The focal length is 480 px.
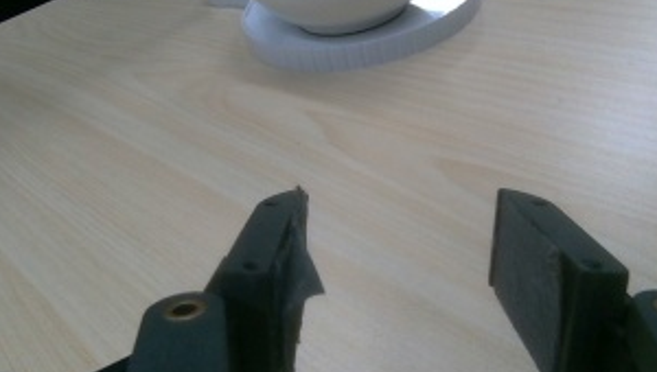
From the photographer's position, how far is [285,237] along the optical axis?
3.38 inches

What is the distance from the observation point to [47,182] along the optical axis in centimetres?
26.8

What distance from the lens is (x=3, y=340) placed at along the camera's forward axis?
190mm

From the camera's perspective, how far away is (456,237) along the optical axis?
0.575 ft

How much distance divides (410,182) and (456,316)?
0.221ft

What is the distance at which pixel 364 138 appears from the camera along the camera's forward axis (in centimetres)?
23.3

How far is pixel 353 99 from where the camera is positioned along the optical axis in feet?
0.85

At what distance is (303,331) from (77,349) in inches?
3.39

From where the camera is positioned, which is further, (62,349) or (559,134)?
(559,134)

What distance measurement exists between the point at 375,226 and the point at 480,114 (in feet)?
0.27

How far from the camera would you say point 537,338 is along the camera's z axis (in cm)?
8.1

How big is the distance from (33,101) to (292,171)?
0.24m

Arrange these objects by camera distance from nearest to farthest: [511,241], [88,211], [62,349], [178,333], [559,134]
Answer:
[178,333], [511,241], [62,349], [559,134], [88,211]

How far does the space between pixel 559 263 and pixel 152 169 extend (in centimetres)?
22.3

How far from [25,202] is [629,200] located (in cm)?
28.6

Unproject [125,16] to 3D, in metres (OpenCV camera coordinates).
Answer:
(-0.186, -0.156, 0.451)

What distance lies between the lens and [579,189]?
0.18 metres

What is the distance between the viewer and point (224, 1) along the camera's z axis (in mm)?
413

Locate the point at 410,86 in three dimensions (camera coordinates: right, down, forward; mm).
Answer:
(45, -54, 258)

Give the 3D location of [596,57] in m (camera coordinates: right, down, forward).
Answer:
(0.139, -0.066, 0.239)

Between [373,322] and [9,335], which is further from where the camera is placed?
[9,335]

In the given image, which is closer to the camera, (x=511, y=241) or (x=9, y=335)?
(x=511, y=241)

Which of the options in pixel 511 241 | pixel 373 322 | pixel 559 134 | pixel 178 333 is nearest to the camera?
pixel 178 333
